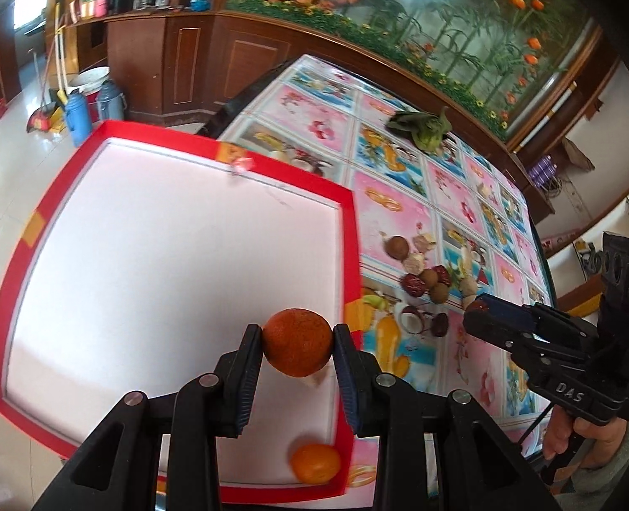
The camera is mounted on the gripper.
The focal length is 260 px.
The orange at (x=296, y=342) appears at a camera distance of 4.1 inches.
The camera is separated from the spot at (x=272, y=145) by 10.9 inches.
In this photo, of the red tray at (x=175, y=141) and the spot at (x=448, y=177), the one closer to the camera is the red tray at (x=175, y=141).
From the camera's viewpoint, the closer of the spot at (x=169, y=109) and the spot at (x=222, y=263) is the spot at (x=222, y=263).
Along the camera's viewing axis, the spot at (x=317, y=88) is 16.4 inches out.
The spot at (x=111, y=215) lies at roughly 6.1 inches from the camera.
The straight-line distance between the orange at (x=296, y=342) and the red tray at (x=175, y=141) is 8.1 inches.
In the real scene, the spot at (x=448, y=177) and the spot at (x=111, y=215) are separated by 20.5 inches, point to point.
